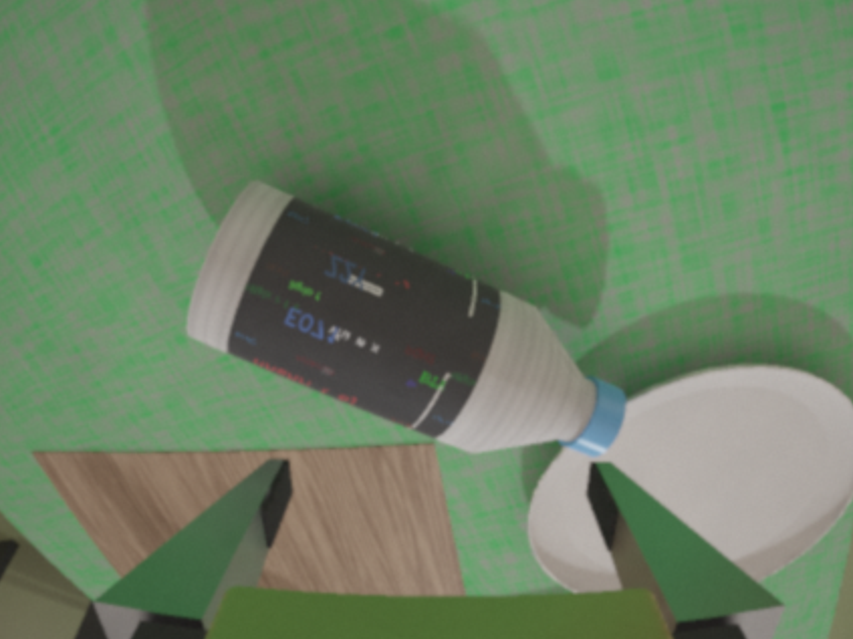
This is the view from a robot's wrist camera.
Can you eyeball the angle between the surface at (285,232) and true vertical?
26 deg.
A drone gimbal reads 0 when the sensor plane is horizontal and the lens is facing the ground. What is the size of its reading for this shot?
32 deg.
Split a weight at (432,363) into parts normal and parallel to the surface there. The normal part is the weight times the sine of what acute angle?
65 deg.
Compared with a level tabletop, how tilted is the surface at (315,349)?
4 deg.
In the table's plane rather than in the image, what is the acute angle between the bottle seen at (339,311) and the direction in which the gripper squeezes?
25 deg.
